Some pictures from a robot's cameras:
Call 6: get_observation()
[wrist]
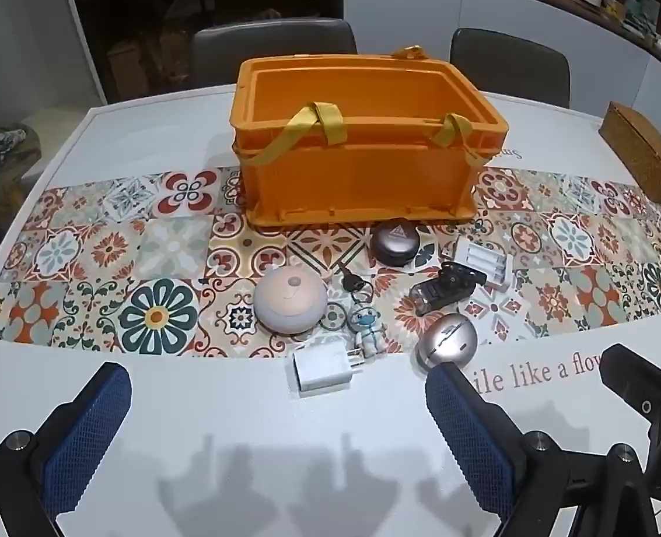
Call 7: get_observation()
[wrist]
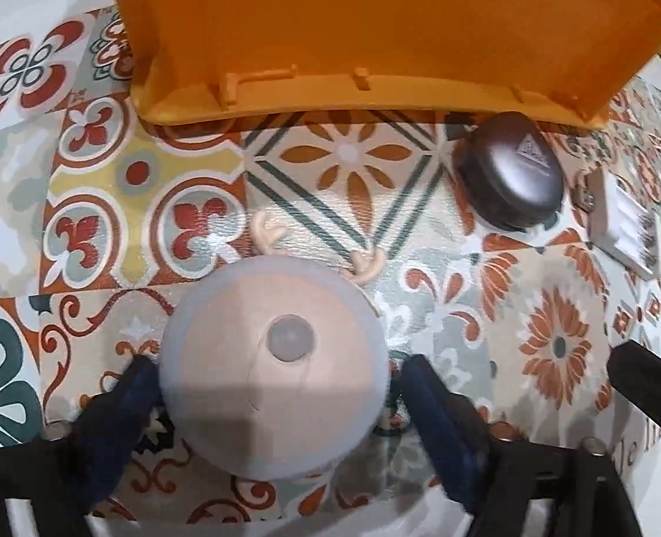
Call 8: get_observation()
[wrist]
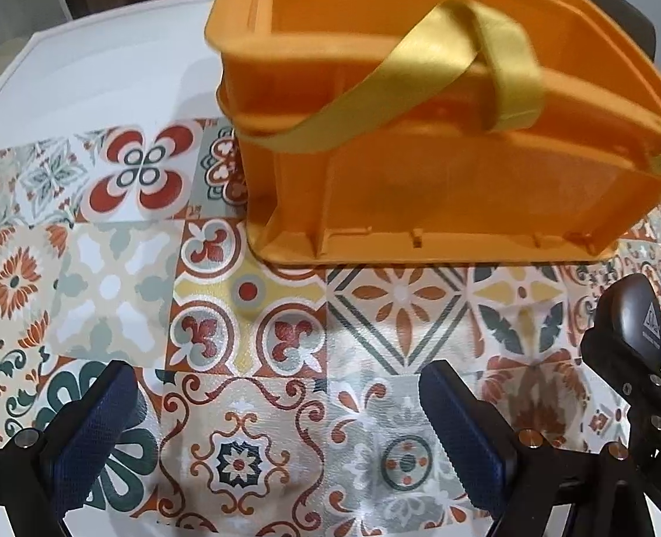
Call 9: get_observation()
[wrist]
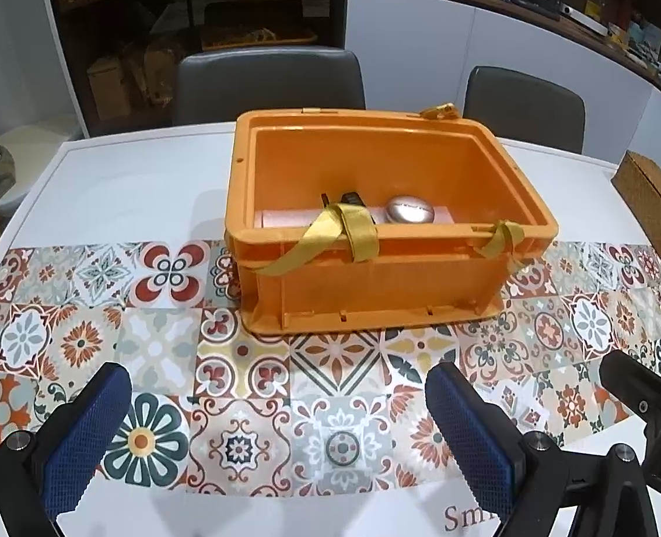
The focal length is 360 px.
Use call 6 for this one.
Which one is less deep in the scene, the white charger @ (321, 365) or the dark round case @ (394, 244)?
the white charger
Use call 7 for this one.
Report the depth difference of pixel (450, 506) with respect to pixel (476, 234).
-3.3 cm
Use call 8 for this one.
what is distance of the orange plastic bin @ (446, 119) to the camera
11.3 cm
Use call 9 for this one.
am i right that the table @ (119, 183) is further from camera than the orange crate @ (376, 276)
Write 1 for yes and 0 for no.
1
